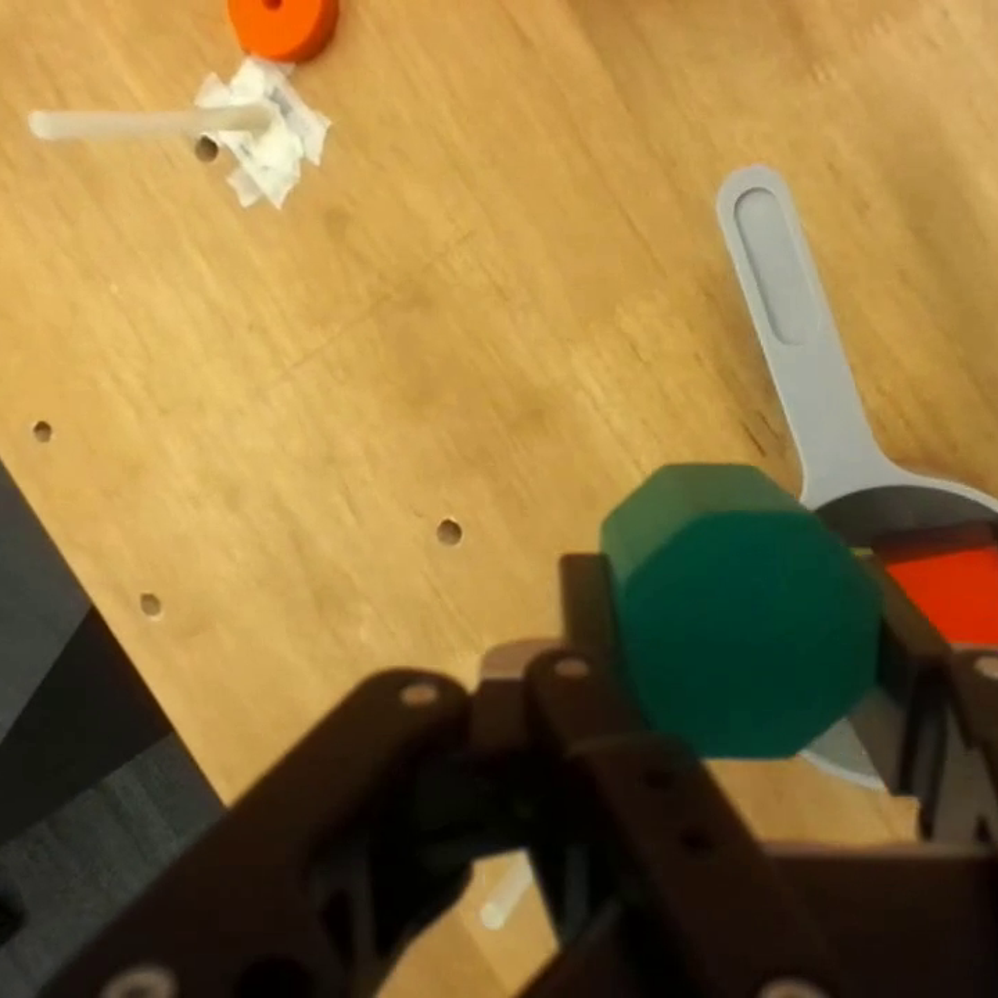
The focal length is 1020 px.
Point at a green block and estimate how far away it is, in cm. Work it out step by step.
Position in the image: (740, 631)
Endpoints: (616, 611), (882, 611)
Size in the image = 882 − 616 = 266 px
True size ≈ 3.8 cm
Depth = focal length × true size ÷ size in the image = 1020 × 3.8 ÷ 266 = 14.6 cm
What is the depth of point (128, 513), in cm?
39.4
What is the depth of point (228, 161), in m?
0.355
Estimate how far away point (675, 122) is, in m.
0.312
